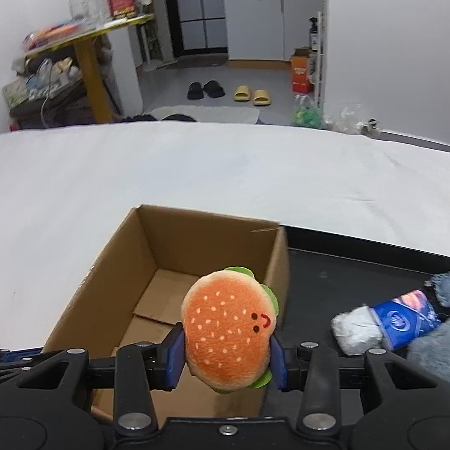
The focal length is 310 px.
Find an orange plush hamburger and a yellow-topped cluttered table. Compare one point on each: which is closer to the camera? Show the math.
Orange plush hamburger: at (228, 331), depth ≈ 12.3 cm
Yellow-topped cluttered table: at (85, 52), depth ≈ 93.5 cm
Compare the depths: 12.3 < 93.5
Answer: orange plush hamburger
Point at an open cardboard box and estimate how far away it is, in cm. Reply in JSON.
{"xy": [177, 246], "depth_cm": 33.3}
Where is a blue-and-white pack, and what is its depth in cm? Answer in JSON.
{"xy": [387, 324], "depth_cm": 28.1}
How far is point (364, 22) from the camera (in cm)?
102.0
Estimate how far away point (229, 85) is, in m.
2.11
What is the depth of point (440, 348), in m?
0.21
